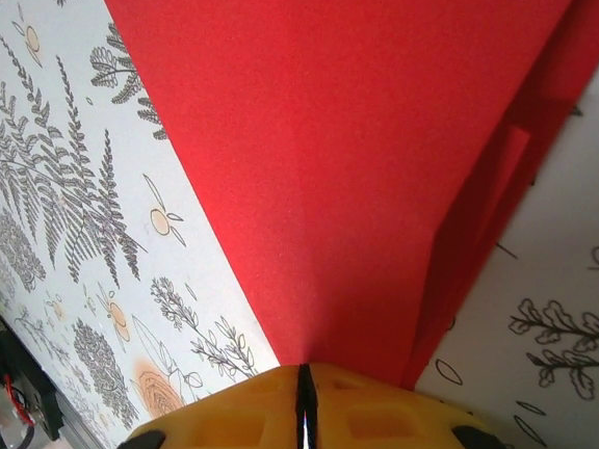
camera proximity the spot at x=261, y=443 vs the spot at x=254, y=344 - the spot at x=261, y=443
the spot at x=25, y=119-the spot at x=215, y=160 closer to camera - the spot at x=215, y=160
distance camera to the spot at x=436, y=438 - 0.060 metres
